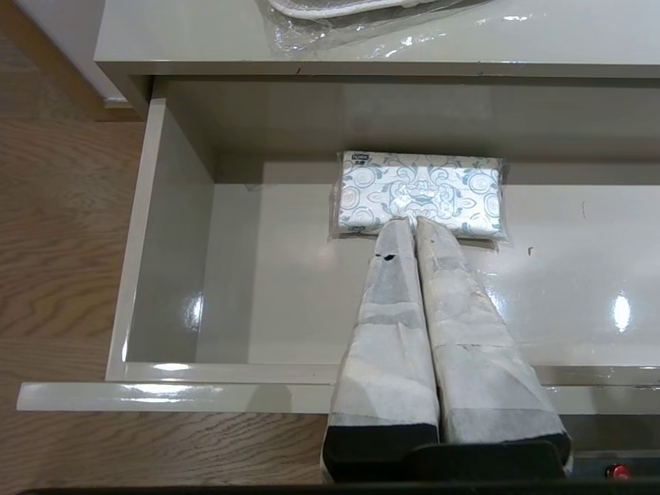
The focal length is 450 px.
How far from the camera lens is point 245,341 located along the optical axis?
53.4 cm

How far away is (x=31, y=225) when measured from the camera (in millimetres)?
1113

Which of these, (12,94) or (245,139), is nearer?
(245,139)

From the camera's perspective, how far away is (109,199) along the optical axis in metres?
1.109

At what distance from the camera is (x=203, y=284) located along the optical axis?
55.9cm

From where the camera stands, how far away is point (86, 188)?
112.5 centimetres

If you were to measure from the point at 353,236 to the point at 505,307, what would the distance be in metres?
0.204

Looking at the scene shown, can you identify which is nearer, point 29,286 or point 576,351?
point 576,351

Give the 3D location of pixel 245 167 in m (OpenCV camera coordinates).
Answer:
(-0.109, -0.104, 0.599)

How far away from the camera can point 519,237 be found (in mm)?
542

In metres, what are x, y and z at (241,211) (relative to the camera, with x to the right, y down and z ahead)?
(-0.110, -0.046, 0.582)

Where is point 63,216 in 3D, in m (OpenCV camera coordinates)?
(-0.620, -0.073, 1.109)

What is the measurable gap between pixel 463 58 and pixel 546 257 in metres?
0.282

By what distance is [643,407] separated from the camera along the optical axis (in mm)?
278

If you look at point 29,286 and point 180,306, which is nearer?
point 180,306

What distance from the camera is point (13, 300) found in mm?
1067

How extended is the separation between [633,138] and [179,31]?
49.5 cm

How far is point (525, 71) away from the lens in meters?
0.377

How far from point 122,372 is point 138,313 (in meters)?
0.051

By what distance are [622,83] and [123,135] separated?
1.108m

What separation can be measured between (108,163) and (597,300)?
3.608 ft
